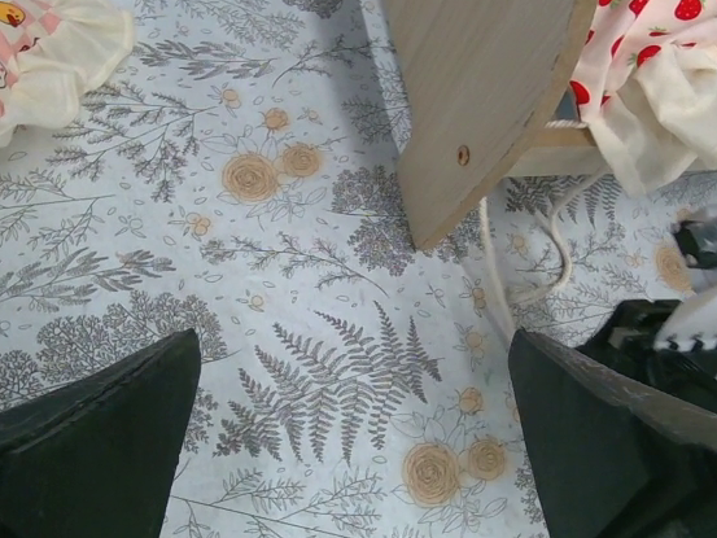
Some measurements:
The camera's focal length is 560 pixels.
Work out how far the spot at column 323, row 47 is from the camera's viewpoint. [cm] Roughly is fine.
46 cm
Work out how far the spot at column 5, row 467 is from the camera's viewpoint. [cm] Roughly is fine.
7 cm
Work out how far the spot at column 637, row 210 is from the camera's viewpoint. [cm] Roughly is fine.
49 cm
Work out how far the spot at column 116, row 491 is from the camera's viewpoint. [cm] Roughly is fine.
10 cm
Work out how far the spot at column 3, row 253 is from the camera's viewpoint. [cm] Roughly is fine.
34 cm
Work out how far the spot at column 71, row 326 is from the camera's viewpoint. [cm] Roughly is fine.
33 cm
